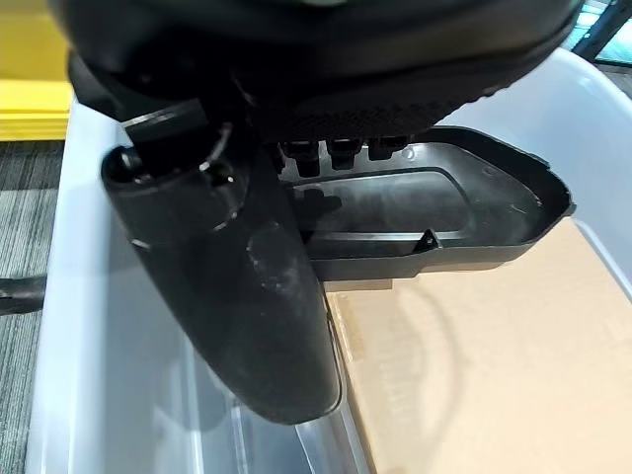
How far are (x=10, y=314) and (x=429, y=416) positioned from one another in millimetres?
727

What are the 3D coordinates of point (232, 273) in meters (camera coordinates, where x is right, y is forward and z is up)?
(-0.018, 0.065, -0.006)

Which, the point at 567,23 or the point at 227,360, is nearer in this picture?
the point at 567,23

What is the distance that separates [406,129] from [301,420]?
0.300 feet

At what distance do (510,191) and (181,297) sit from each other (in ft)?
0.732

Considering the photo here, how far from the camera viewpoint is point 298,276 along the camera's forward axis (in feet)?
0.237

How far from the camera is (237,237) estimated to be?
6.3cm

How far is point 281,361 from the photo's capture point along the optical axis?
3.17 inches

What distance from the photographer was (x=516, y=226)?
7.87 inches

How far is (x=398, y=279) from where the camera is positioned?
204 mm

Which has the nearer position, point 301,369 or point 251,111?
point 251,111

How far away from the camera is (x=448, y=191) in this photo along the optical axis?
206mm

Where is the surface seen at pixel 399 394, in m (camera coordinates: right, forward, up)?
(0.049, 0.175, -0.087)

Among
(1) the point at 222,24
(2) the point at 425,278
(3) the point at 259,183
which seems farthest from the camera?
(2) the point at 425,278

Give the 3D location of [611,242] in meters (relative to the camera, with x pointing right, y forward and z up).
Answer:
(0.245, 0.247, 0.003)

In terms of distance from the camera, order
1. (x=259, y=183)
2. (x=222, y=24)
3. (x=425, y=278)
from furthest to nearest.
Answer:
(x=425, y=278) > (x=259, y=183) > (x=222, y=24)

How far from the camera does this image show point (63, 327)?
0.112 m

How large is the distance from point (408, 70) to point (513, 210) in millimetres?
187

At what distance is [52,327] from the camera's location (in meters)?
0.110

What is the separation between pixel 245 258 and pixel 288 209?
0.051 ft

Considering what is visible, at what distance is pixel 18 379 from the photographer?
49.3 cm

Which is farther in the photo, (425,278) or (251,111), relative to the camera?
(425,278)
